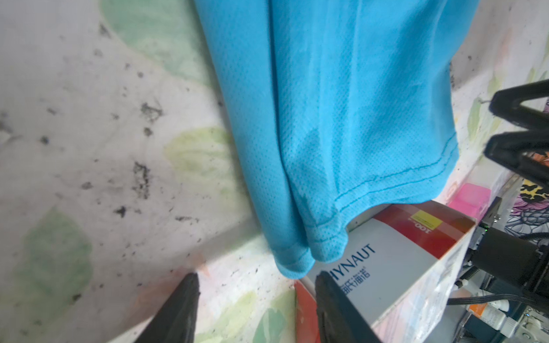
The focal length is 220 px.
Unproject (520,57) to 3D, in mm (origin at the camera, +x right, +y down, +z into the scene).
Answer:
(273, -119, 263)

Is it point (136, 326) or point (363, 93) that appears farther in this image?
point (363, 93)

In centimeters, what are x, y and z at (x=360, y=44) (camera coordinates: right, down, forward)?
(3.8, -5.3, 9.9)

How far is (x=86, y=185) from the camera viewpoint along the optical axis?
0.06 metres

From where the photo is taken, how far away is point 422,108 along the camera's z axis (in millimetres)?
119

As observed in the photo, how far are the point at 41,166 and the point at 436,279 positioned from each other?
8.17 inches

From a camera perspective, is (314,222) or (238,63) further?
(314,222)

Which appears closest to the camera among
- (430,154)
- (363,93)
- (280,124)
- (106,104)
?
(106,104)

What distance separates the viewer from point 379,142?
0.12m

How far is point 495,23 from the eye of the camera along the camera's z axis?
0.20 m

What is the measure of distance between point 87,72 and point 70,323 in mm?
78

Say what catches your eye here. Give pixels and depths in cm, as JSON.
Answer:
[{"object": "table", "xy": [54, 73], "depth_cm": 5.1}, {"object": "blue t-shirt", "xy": [327, 90], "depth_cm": 9.4}]

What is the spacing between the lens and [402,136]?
0.395 ft

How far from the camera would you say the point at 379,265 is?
0.449 ft

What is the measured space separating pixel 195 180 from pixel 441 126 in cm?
14.3

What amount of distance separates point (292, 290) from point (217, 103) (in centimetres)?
11.8

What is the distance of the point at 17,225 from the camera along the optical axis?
2.22 inches

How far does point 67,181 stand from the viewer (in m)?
0.06
